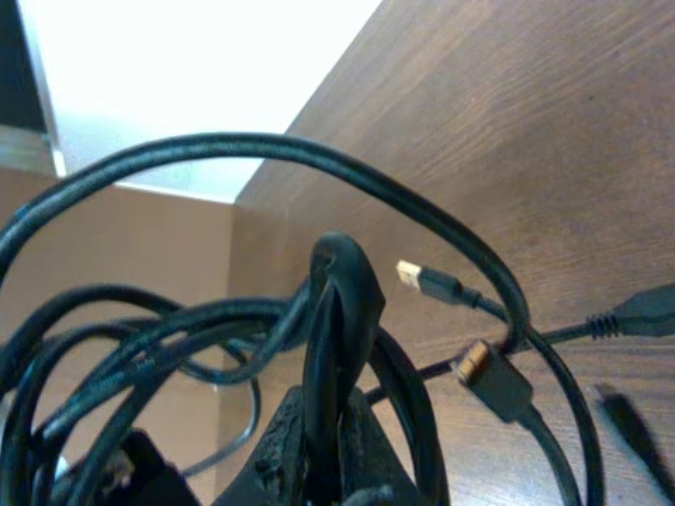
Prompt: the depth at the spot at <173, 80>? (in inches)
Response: 25.9 inches

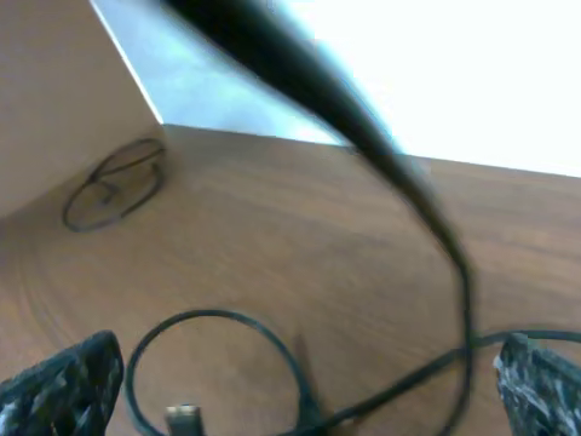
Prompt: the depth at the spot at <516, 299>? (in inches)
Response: 11.1 inches

